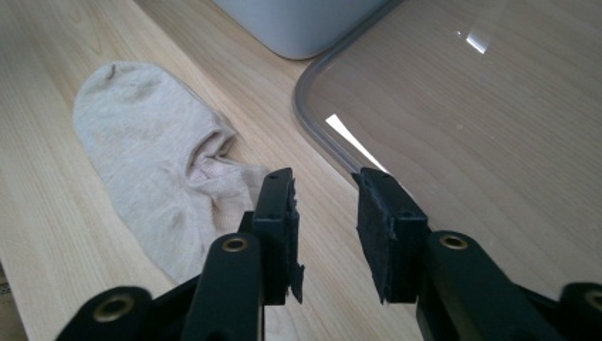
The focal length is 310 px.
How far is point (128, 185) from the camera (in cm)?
20.0
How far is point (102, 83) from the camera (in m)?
0.222
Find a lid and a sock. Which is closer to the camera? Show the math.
Lid: pixel (482, 121), depth ≈ 18.0 cm
Sock: pixel (152, 166), depth ≈ 20.2 cm
Compare the depths: 18.0 < 20.2
Closer to the camera: lid
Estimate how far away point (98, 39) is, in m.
0.255
